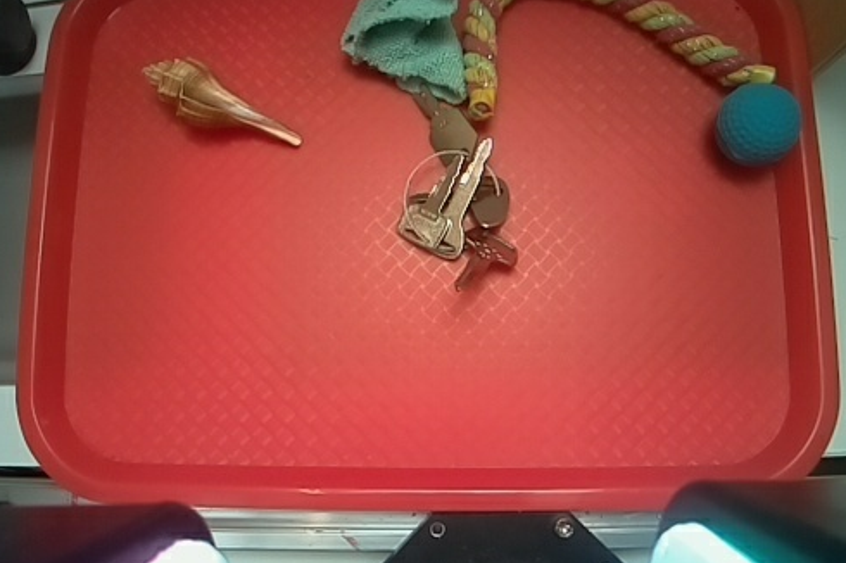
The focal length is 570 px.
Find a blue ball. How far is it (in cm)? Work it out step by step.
Location: (760, 113)
Opposite edges: (717, 124), (800, 124)
Apparent size = 800 − 717 = 83 px
True size ≈ 3.8 cm
Depth = focal length × true size / apparent size = 570 × 3.8 / 83 = 26.1 cm
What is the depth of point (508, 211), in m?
0.29
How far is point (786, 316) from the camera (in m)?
0.28
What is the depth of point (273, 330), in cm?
29.1
